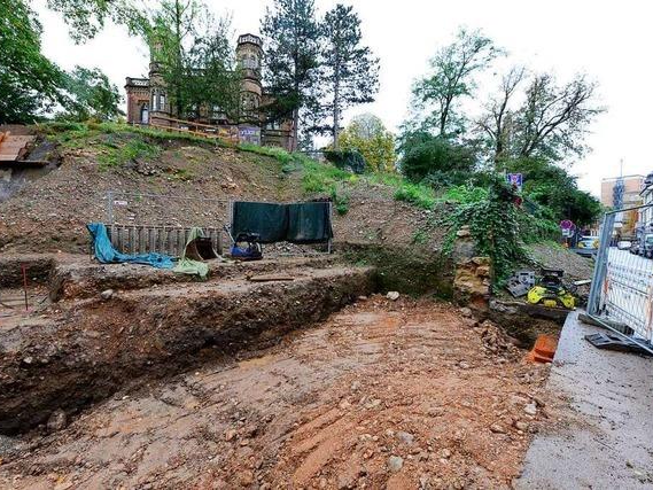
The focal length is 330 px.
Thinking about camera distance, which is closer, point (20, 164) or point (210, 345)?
point (210, 345)

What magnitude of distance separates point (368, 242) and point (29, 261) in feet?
24.8

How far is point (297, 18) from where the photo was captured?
21438 mm

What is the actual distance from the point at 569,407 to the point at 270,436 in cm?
245

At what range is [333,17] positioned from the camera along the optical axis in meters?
21.2

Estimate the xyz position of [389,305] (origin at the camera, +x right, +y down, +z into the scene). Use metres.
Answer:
(1.37, 1.33, 7.23)

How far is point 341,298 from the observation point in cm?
690

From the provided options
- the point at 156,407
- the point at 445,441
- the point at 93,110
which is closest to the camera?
the point at 445,441

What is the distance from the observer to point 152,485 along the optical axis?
2699mm

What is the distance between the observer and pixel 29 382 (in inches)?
142

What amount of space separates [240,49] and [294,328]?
27.8m

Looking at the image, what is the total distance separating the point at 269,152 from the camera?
15.6m

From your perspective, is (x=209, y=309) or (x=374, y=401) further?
(x=209, y=309)

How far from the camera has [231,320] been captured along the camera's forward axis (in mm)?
4966

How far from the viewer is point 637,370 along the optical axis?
3.17 m

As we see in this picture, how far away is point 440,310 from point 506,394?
158 inches

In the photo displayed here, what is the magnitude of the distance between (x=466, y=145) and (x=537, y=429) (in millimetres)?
18650

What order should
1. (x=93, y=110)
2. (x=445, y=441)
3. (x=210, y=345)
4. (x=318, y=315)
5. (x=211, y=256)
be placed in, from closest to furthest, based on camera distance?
1. (x=445, y=441)
2. (x=210, y=345)
3. (x=318, y=315)
4. (x=211, y=256)
5. (x=93, y=110)

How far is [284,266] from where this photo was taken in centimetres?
727

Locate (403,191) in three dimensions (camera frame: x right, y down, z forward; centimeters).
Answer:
(228, -162, 989)

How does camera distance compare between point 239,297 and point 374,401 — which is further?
point 239,297

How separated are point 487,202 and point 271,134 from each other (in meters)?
21.0

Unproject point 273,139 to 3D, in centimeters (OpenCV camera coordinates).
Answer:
(-421, -833, 2565)
